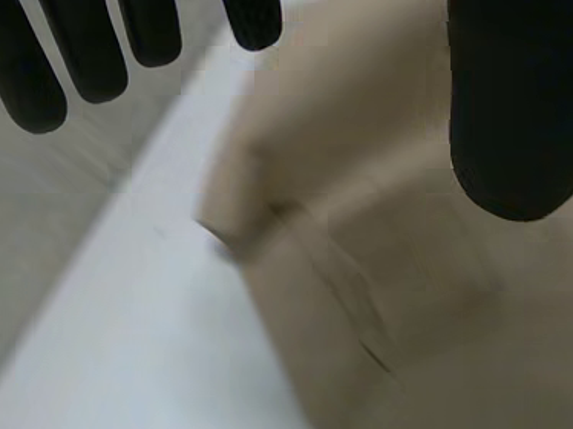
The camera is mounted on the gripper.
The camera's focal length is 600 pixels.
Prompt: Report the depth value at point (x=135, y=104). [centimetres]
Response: 57.3 centimetres.

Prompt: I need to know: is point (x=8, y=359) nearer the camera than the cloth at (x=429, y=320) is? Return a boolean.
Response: False

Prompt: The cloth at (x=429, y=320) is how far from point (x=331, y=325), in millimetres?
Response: 42 millimetres.

